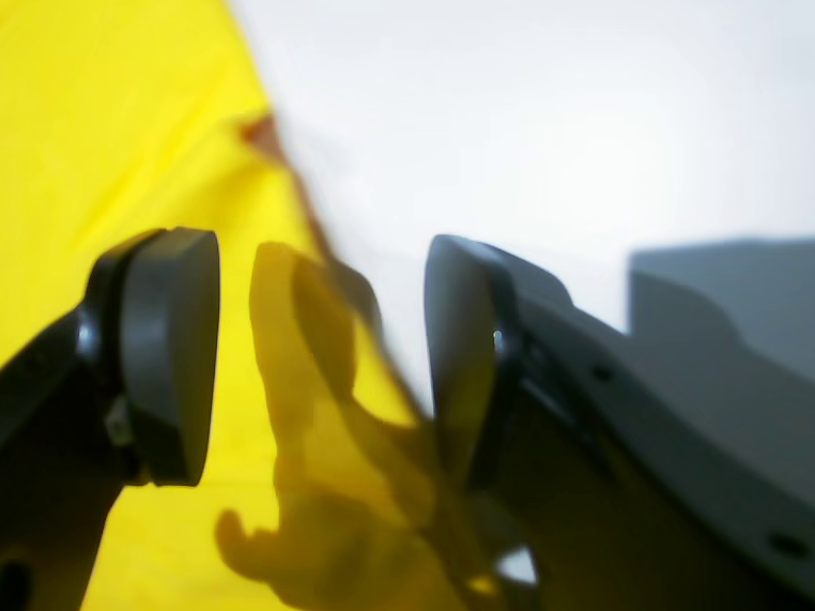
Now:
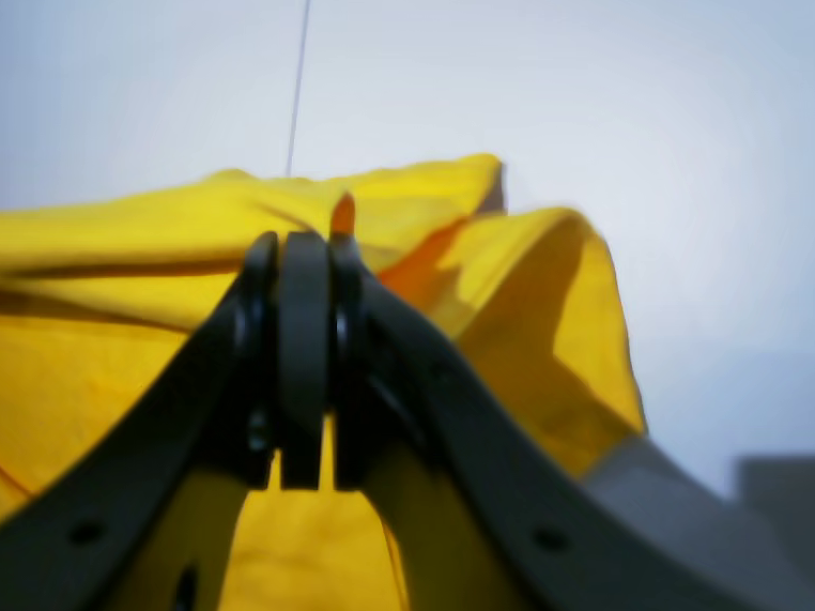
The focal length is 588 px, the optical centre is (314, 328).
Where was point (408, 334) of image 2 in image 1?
on the gripper
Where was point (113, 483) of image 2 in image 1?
on the gripper
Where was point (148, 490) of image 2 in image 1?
on the gripper
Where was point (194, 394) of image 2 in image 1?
on the gripper
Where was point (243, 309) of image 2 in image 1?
on the gripper
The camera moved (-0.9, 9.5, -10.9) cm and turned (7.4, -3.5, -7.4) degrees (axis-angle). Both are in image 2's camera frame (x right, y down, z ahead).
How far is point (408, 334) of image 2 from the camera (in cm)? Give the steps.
In image 1: it moves with the camera, so can't triangulate
Estimated depth ~ 8.8 cm
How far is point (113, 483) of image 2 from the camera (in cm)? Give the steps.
In image 1: it moves with the camera, so can't triangulate
Estimated depth ~ 6.4 cm
